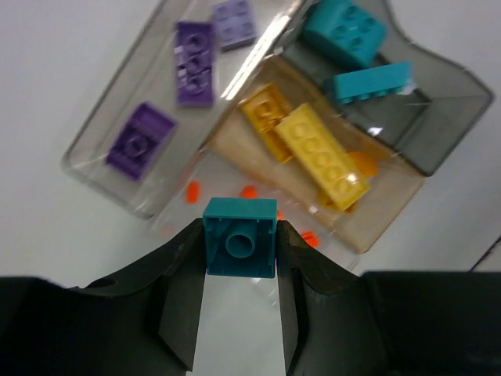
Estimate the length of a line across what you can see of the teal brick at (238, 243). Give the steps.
Actual size ≈ 3.7 cm
Edges: (238, 276), (240, 199)
Size in the image = √((240 − 238)² + (276 − 199)²) = 77 px
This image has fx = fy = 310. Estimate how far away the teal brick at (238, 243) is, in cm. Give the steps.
Distance from the camera = focal length × actual size ÷ size in the image = 310 × 3.7 ÷ 77 = 14.9 cm
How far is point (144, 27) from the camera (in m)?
0.256
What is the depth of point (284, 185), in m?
0.297
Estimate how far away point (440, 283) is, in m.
0.033
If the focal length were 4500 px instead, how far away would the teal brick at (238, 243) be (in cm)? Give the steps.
Distance from the camera = focal length × actual size ÷ size in the image = 4500 × 3.7 ÷ 77 = 216.2 cm
